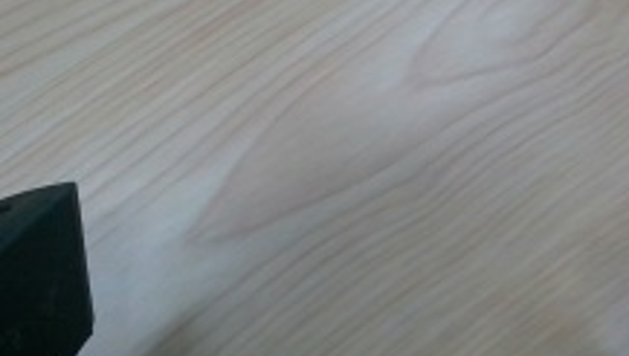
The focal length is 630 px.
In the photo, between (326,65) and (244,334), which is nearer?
(244,334)

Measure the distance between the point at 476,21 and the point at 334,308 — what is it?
0.238 feet

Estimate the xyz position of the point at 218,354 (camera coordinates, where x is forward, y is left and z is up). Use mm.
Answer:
(107, 16, -30)

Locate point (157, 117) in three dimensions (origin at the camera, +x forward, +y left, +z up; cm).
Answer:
(12.9, 3.2, 1.2)

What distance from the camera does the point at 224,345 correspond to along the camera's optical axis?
10.8cm

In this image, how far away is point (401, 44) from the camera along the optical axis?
0.137 metres

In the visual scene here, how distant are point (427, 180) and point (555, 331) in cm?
3.6

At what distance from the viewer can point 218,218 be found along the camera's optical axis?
0.119 metres

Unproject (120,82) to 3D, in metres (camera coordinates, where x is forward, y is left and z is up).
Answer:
(0.133, 0.040, 0.020)

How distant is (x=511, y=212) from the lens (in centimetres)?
11.9

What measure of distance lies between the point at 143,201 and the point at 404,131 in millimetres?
53

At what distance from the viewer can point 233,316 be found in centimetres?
11.0

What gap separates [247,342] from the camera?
0.108 m

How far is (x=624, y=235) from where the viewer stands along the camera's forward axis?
116 millimetres

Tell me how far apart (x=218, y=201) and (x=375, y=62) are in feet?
0.148

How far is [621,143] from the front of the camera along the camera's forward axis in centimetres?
12.5

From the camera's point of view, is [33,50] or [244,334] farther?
[33,50]

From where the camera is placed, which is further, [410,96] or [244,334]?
[410,96]

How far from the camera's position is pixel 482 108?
0.424 feet

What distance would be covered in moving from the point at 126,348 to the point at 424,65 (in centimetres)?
8.2

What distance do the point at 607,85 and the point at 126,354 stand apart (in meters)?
0.110
